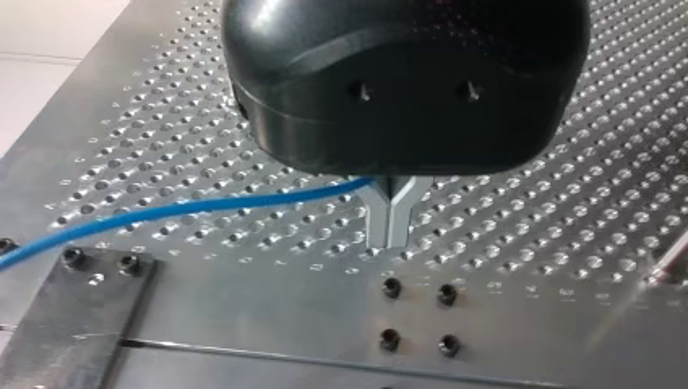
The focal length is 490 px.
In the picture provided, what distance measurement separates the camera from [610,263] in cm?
29.0

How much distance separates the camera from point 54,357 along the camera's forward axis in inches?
9.01

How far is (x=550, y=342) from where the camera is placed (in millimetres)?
253

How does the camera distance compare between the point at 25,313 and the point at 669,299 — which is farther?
the point at 669,299

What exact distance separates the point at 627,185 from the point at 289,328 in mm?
246

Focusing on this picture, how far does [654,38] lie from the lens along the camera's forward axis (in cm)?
47.9

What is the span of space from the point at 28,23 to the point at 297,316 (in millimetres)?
1648

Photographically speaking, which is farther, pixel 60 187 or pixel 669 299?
pixel 60 187

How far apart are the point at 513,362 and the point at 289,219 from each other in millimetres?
146

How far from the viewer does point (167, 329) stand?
24.6 centimetres

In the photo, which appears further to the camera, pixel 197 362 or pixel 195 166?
pixel 195 166

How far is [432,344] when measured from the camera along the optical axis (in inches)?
9.80

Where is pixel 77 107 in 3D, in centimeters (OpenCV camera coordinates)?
(-19.5, -7.0, 35.7)

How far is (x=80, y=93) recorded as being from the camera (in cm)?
36.9

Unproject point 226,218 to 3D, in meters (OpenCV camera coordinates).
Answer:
(-0.073, 0.008, 0.296)

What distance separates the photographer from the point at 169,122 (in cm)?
35.2

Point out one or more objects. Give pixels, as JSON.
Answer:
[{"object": "thin blue cable", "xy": [163, 213]}]

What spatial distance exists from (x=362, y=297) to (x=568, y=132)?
0.710ft
